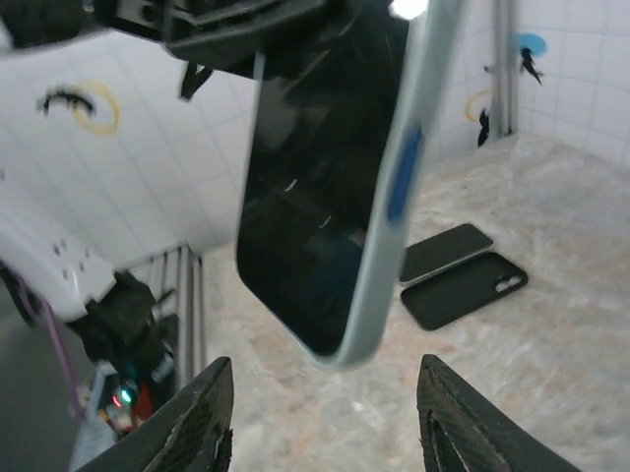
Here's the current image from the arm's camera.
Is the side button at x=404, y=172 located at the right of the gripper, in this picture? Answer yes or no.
yes
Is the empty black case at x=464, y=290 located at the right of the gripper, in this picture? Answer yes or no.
yes
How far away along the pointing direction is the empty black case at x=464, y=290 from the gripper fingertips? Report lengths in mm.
337 mm
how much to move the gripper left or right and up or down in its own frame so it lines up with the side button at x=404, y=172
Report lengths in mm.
16 mm right / 49 mm up
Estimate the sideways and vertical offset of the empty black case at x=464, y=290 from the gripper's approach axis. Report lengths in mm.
176 mm right / 200 mm down
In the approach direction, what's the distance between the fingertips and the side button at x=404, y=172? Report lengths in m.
0.010 m
